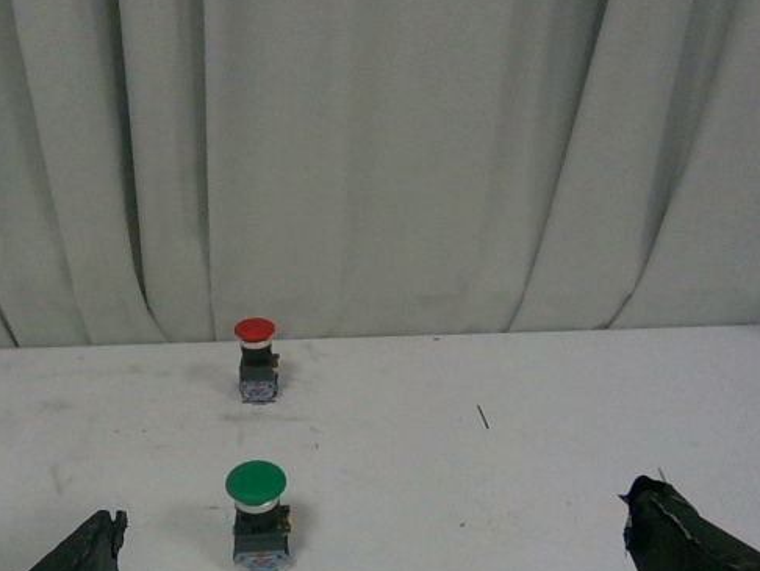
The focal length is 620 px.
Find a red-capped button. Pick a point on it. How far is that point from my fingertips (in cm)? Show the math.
Where the fingertips would meet: at (347, 513), depth: about 10.0 cm
Red-capped button: at (254, 330), depth: about 57.6 cm
Ahead = object depth - fingertip depth = 57.6 - 10.0 = 47.6 cm
Right of the fingertips: about -4.9 cm
Down from the fingertips: about -6.2 cm
Total distance = sqrt(ahead^2 + right^2 + down^2) = sqrt(47.6^2 + (-4.9)^2 + (-6.2)^2) = 48.3 cm
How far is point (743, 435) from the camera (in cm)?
54.2
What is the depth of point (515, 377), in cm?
63.2
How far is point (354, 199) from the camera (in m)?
0.605
